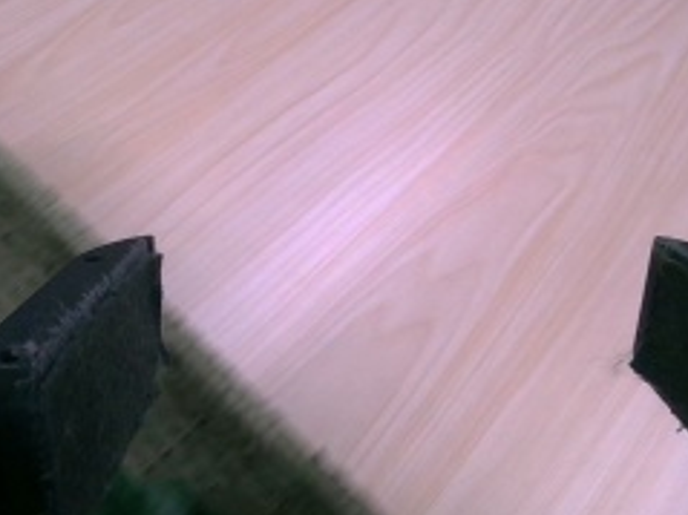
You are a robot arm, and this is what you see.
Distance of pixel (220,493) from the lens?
About 24.3 centimetres.
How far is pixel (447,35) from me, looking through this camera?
37.7 centimetres from the camera.
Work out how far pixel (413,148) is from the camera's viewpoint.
33.3 centimetres.
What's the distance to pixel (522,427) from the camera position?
26.9 centimetres.
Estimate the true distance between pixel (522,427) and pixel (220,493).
About 12.7 centimetres, straight-line.
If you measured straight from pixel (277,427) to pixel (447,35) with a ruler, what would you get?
Just about 30.0 centimetres.
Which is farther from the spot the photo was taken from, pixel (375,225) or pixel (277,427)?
Pixel (375,225), I'd say.
